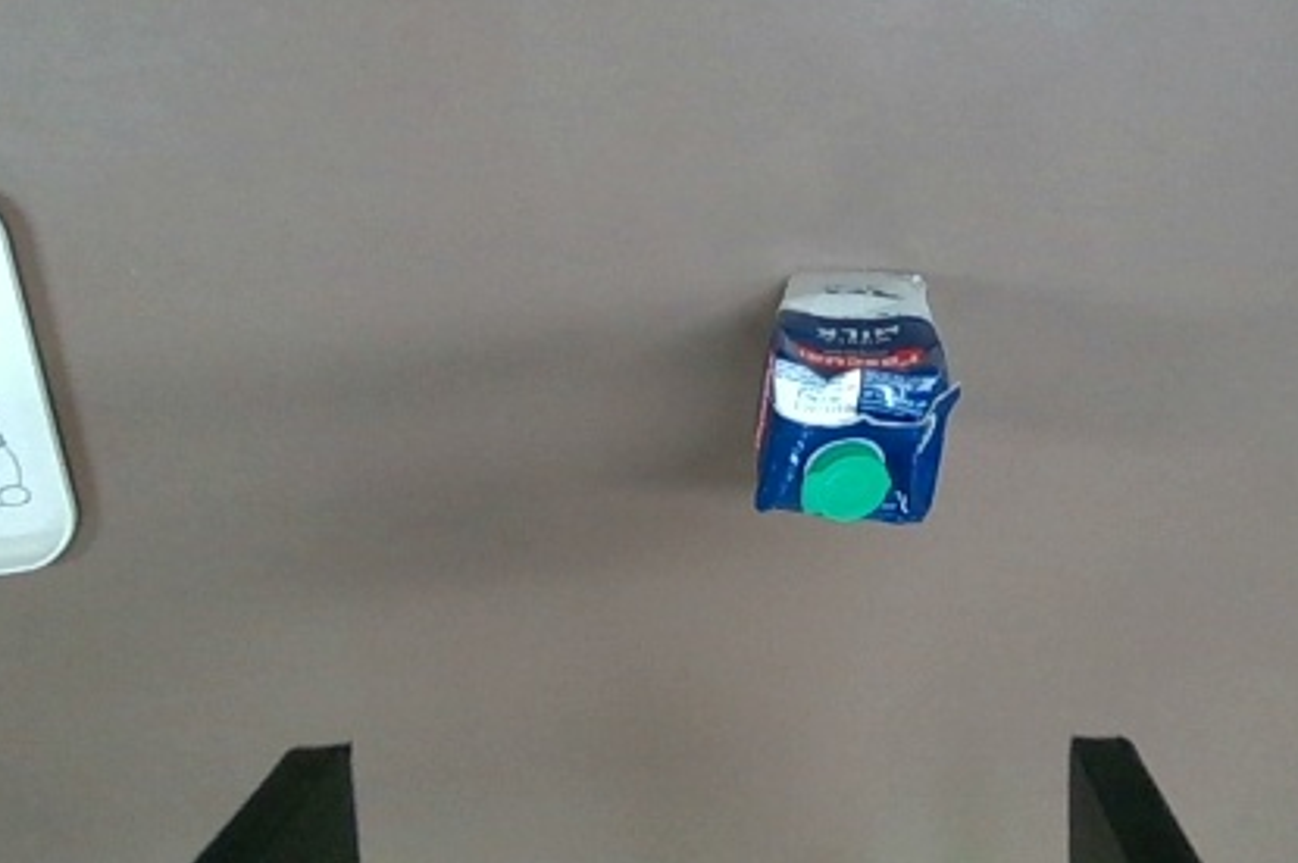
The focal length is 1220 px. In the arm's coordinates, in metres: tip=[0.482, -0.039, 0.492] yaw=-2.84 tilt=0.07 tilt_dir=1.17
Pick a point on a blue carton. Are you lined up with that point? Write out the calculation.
Blue carton: pixel (858, 379)
Where the gripper would land: (801, 300)
Gap right in the picture ~ 0.025 m
Gap up in the picture ~ -0.014 m
Picture right, in the arm's axes = (cos(yaw), sin(yaw)) = (cos(-2.84), sin(-2.84)) = (-0.955, -0.297)
Picture up, in the arm's axes = (-sin(yaw), cos(yaw)) = (0.297, -0.955)
Move = gap right * picture right + gap up * picture up = 0.025 * (-0.955, -0.297) + (-0.014) * (0.297, -0.955) = (-0.028, 0.006) m
New position = tip + move = (0.482, -0.039) + (-0.028, 0.006) = (0.454, -0.033) m
Length of the move = sqrt((-0.028)**2 + 0.006**2) = 0.029 m
Lined up (within 0.02 m)? 0.029 >= 0.02, so no
